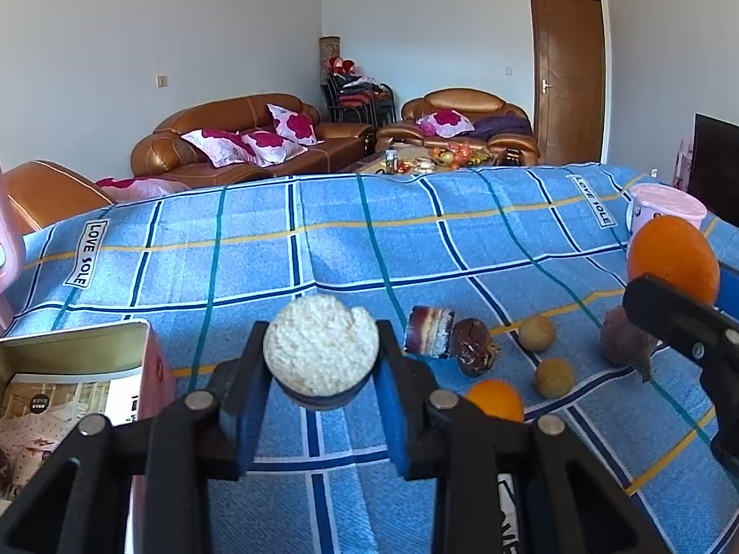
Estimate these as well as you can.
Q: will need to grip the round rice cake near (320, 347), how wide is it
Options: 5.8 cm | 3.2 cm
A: 3.2 cm
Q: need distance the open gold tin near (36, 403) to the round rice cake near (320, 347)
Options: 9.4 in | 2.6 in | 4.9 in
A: 9.4 in
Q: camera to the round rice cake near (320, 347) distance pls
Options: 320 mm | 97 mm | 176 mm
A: 97 mm
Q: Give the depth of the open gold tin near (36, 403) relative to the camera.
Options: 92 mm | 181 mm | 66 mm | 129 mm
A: 181 mm
